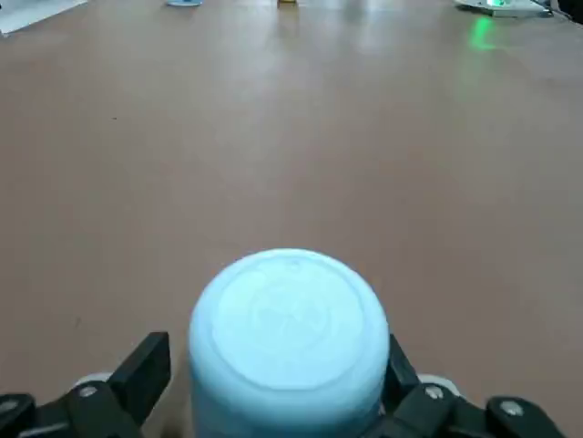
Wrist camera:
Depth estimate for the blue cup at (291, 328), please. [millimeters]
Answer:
102 mm
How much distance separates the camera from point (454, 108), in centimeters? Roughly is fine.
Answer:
42 cm
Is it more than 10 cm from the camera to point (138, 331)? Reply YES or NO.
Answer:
YES
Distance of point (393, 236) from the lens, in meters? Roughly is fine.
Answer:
0.25 m
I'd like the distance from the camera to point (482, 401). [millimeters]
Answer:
166 mm
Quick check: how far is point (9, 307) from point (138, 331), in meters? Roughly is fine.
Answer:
0.08 m
